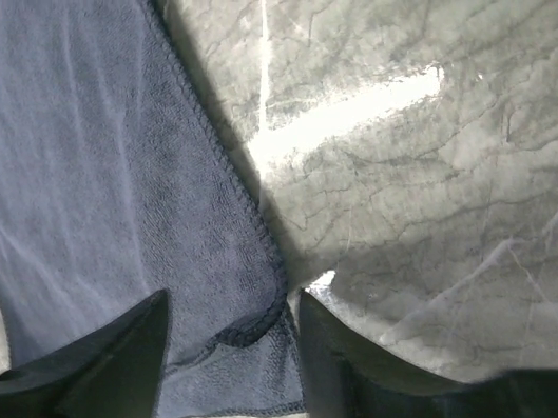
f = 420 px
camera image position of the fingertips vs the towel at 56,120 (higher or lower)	lower
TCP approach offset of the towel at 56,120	0.114 m
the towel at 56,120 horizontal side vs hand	left
